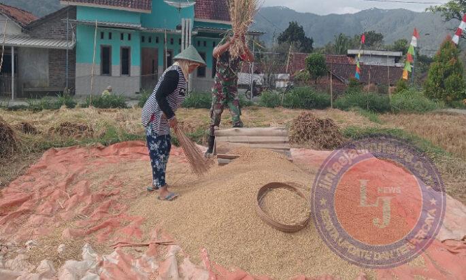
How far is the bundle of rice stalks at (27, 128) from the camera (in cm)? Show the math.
Edge pixels: (15, 124), (40, 132)
True size ≈ 38.3 cm
Size in pixels = sqrt((40 - 15)^2 + (132 - 124)^2) = 26 px
Focal length ≈ 420 px
Depth = focal length * true size / size in pixels = 420 * 38.3 / 26 = 618.7 cm
